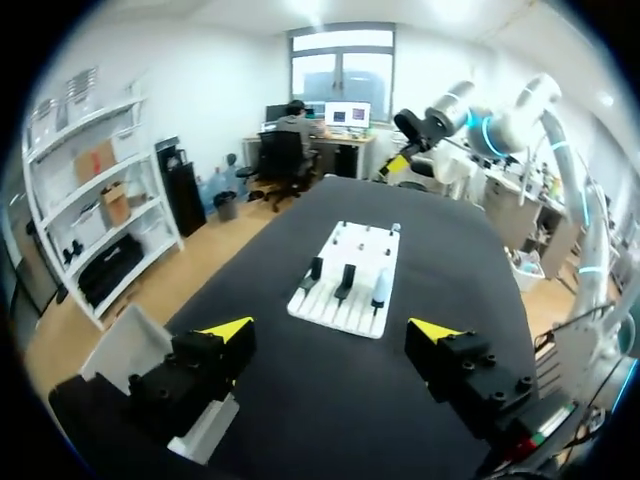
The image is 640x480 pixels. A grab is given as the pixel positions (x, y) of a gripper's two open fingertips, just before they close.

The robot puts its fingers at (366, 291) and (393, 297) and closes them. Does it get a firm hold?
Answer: Yes

